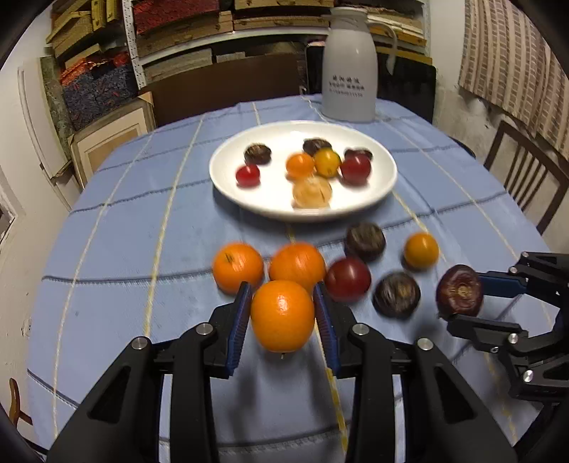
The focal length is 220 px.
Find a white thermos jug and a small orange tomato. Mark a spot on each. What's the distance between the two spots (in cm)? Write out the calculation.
White thermos jug: at (350, 58), depth: about 34.2 cm
Small orange tomato: at (299, 164), depth: about 26.2 cm
Offset across the image: about 31.9 cm
Depth offset = 34.2 - 26.2 = 8.0 cm
Distance = sqrt(offset across the image^2 + depth offset^2) = sqrt(31.9^2 + 8.0^2) = 32.9 cm
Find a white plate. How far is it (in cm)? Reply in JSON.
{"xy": [271, 198], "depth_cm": 26.2}
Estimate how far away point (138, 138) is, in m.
0.532
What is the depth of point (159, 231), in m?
0.250
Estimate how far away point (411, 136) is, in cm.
39.6
